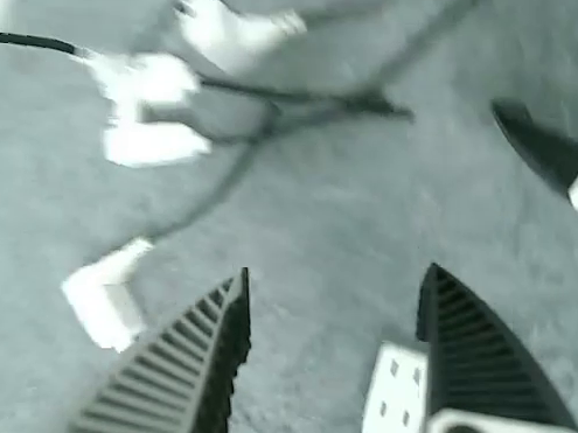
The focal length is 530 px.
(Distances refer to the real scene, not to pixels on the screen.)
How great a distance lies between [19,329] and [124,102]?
0.576 ft

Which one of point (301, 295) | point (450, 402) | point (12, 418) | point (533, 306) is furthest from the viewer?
point (12, 418)

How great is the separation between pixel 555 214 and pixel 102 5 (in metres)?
0.33

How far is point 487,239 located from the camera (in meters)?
0.29

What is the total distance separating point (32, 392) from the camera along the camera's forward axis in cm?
36.3

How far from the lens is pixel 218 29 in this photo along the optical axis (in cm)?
29.5

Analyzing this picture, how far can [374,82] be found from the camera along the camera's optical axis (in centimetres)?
31.5

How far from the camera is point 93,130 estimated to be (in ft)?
1.22

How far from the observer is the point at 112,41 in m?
0.37

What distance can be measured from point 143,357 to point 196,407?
0.056 feet

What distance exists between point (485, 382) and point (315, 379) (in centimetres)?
23.3

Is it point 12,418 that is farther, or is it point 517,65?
point 12,418

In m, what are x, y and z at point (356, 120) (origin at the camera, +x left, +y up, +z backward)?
(-0.041, 0.058, -0.316)

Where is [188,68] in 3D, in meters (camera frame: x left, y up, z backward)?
(0.066, 0.098, -0.347)

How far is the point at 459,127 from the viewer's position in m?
0.30

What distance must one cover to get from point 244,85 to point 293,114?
1.56 inches

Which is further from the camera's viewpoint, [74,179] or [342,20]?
[74,179]

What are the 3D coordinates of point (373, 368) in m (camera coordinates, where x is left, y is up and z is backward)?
(-0.048, -0.086, -0.301)

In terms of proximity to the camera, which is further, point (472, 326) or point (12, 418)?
point (12, 418)

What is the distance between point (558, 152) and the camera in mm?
200

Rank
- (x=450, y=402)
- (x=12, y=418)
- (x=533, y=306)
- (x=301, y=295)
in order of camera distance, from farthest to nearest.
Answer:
(x=12, y=418), (x=301, y=295), (x=533, y=306), (x=450, y=402)

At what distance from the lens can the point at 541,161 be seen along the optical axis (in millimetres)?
203

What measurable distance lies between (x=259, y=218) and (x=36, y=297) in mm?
169
